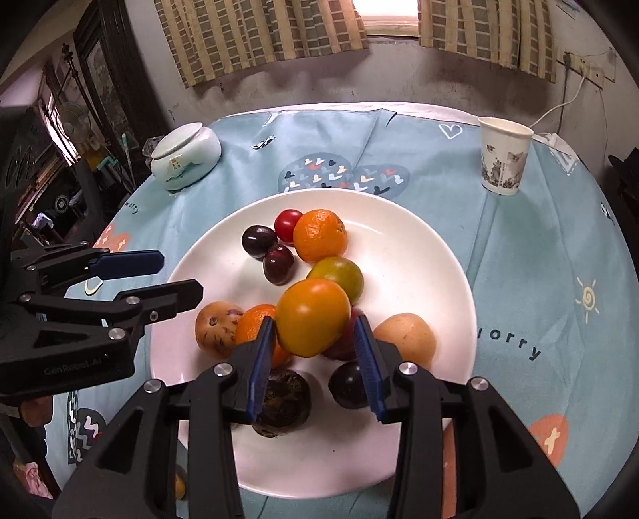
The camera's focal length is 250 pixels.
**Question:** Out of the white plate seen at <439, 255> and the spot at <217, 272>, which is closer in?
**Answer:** The white plate seen at <439, 255> sits closer.

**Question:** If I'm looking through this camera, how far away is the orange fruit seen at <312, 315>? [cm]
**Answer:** Somewhere near 10.9 cm.

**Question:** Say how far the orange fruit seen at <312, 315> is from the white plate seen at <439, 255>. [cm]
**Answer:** Around 11.6 cm, point to point.

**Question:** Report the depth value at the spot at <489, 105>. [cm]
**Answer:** Depth: 58.7 cm.

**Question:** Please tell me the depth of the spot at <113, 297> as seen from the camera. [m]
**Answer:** I'd say 0.253 m.

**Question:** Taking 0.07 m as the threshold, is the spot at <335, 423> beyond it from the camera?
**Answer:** Yes

